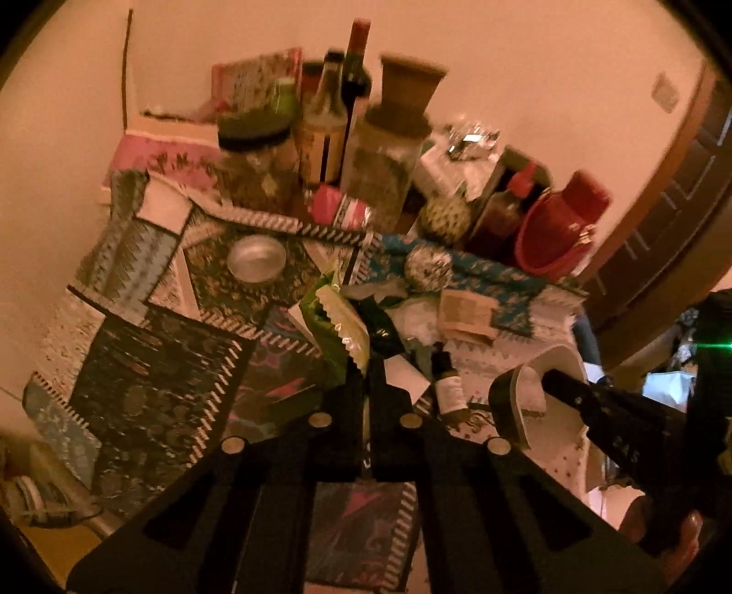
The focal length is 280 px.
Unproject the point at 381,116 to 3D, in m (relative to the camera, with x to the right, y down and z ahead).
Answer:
(0.018, -0.201, 0.273)

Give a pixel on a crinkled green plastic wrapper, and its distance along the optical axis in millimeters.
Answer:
(336, 315), 131 millimeters

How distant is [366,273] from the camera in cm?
34.5

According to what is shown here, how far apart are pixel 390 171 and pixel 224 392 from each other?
301 mm

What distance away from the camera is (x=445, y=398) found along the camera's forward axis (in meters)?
0.252

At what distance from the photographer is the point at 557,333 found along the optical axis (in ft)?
1.103

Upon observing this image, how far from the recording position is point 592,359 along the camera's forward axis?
3.868ft

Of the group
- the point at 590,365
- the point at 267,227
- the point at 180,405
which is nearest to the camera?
the point at 180,405

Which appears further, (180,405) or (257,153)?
(257,153)

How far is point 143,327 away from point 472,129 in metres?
0.636

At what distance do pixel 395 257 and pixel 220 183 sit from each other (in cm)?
24.5

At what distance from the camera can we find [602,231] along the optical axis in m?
0.570

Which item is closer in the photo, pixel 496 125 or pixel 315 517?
pixel 315 517

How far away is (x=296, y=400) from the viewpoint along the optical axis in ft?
0.726

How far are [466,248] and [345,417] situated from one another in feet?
1.194

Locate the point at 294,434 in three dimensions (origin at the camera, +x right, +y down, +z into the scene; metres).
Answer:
(-0.021, 0.042, 0.074)

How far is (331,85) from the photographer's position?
0.983 feet

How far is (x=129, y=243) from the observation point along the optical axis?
0.873ft
